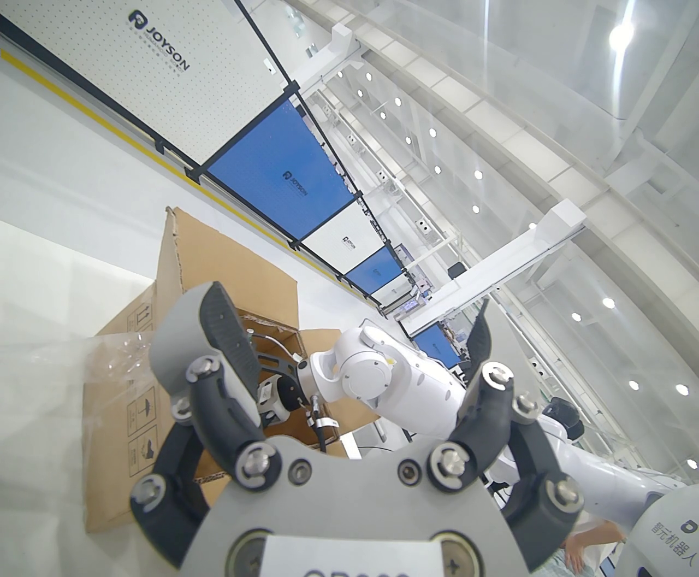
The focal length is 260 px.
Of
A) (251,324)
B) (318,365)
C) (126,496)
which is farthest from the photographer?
(251,324)

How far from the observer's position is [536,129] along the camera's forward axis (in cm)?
722.7

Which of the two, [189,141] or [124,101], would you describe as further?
[189,141]

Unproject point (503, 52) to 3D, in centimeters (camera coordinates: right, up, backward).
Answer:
(420.8, 677.2, -695.2)

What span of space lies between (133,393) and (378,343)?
296 millimetres

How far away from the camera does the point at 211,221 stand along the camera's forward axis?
207.4 centimetres

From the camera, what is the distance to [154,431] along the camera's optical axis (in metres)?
0.231

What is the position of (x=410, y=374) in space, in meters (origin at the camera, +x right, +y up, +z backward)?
(0.082, -0.127, -0.388)

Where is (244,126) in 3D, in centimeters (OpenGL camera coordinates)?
(-91.0, 132.8, -207.9)

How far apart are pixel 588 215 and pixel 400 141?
22.650ft

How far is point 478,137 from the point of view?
8.377 meters

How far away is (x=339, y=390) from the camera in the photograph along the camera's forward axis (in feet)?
1.236

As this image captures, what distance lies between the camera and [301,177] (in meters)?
2.730

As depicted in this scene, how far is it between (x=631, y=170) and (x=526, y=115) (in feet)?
10.708

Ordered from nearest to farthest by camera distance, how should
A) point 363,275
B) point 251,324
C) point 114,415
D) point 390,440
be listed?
1. point 114,415
2. point 251,324
3. point 390,440
4. point 363,275

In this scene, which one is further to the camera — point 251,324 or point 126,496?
point 251,324

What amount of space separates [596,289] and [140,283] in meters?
10.269

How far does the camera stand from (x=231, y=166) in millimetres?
2295

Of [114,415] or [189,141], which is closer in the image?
[114,415]

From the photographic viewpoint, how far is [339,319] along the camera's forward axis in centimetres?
361.6

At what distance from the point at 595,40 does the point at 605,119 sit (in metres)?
1.828

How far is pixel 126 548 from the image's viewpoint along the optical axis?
0.859 ft

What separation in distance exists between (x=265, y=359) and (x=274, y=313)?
136 mm
